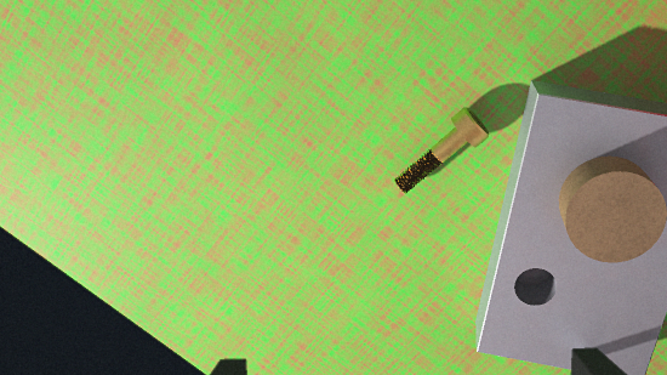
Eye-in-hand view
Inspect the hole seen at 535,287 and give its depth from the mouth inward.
0.018 m
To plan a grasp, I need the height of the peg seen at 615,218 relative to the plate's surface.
0.019 m
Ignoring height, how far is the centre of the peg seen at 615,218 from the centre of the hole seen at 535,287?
0.043 m
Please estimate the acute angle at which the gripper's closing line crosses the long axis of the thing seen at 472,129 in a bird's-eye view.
43°
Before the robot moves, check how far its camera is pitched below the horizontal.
69°
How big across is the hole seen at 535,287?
0.016 m
